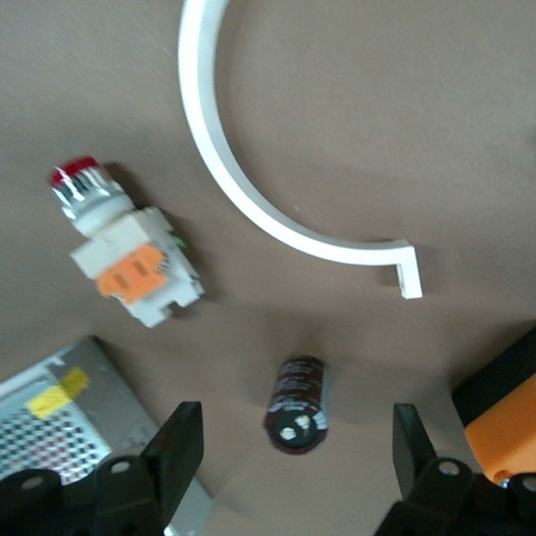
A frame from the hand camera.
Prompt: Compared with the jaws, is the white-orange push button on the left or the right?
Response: Left

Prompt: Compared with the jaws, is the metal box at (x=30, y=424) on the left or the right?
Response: Left

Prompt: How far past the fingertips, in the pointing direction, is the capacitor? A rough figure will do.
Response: Approximately 3 centimetres

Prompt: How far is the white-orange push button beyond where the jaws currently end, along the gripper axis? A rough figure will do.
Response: Approximately 4 centimetres

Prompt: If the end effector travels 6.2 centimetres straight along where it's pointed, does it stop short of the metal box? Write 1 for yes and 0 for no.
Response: 0

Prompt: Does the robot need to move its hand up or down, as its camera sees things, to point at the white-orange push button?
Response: Up

